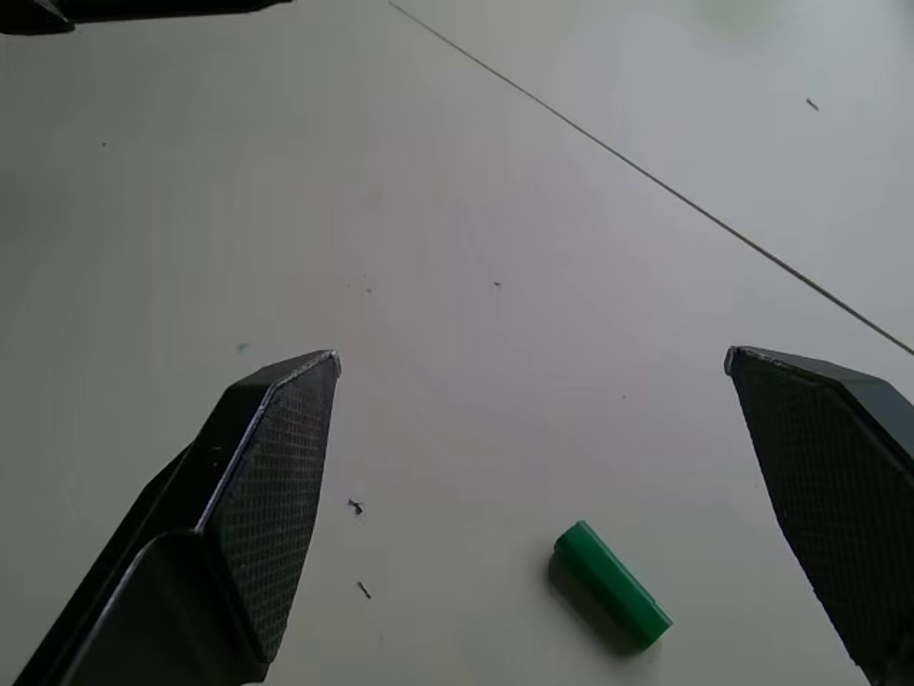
To pick up the cap, how wide is it across? No need to be exact. 1 cm
Depth of the cap from the viewer? No need to be exact. 14 cm
